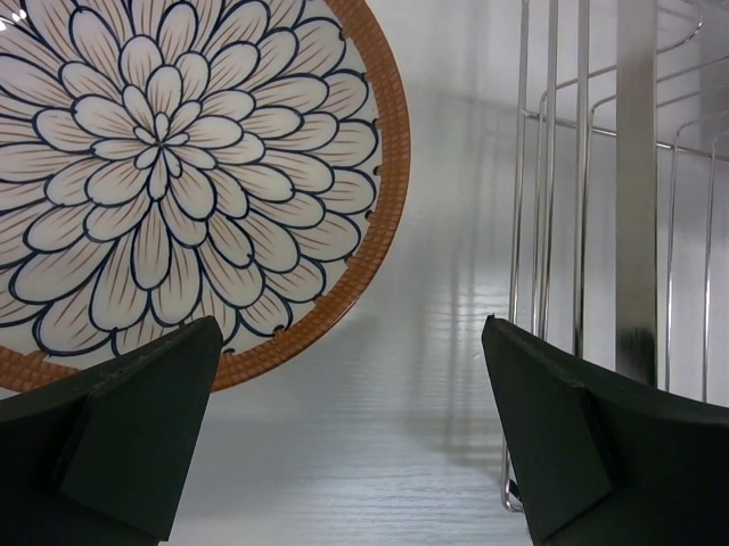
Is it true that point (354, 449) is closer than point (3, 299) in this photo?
No

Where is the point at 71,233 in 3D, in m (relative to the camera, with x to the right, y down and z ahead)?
(-0.118, -0.016, 0.175)

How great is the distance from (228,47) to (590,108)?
208mm

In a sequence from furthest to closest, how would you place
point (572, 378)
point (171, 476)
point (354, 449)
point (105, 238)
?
point (354, 449) > point (105, 238) > point (171, 476) > point (572, 378)

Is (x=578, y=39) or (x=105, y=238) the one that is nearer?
(x=105, y=238)

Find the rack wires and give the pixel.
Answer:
[570, 228]

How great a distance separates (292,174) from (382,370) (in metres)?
0.103

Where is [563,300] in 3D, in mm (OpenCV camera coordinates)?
(111, 16, 255)

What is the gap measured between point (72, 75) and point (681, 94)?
0.347m

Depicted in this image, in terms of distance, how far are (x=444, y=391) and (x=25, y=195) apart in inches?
8.00

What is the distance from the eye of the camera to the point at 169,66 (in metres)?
0.191

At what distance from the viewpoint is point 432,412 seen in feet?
0.742

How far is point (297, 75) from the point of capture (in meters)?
0.203

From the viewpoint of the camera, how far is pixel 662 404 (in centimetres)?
7.4

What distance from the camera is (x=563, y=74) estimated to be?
10.35 inches

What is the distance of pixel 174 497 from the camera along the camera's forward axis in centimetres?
11.4

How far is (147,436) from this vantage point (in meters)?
0.100

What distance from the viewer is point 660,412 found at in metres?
0.068
